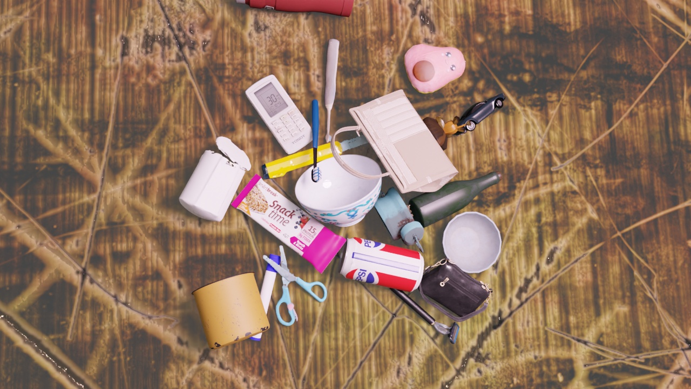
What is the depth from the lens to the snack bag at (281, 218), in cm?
82.9
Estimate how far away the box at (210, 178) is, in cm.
80.7
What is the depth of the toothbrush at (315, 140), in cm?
84.0
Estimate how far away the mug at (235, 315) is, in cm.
78.0
